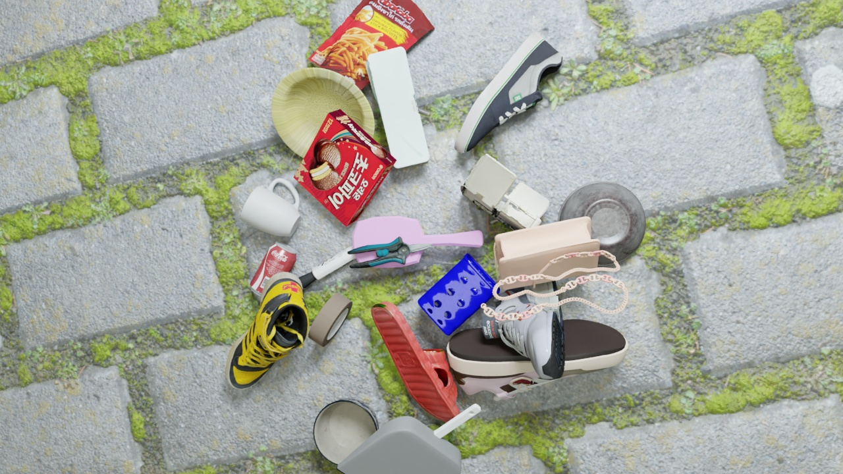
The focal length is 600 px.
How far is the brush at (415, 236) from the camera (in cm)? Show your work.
Opposite edges: (352, 241), (483, 241)
Physical size across the line of sight ≈ 23.0 cm
Size in pixels = 483 − 352 = 131 px
Distance from the camera = focal length × physical size ÷ size in pixels = 600 × 23.0 ÷ 131 = 105.3 cm
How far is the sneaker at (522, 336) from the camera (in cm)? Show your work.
Opposite edges: (545, 282), (545, 379)
Physical size across the line of sight ≈ 15.3 cm
Size in pixels = 379 − 282 = 97 px
Distance from the camera = focal length × physical size ÷ size in pixels = 600 × 15.3 ÷ 97 = 94.6 cm
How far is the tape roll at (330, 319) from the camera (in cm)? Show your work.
Opposite edges: (345, 296), (315, 341)
Physical size across the line of sight ≈ 9.5 cm
Size in pixels = √((345 − 315)² + (341 − 296)²) = 54 px
Distance from the camera = focal length × physical size ÷ size in pixels = 600 × 9.5 ÷ 54 = 105.6 cm
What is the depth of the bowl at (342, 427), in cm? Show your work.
Opposite edges: (319, 452), (369, 408)
Physical size across the line of sight ≈ 11.8 cm
Size in pixels = √((369 − 319)² + (452 − 408)²) = 67 px
Distance from the camera = focal length × physical size ÷ size in pixels = 600 × 11.8 ÷ 67 = 105.7 cm
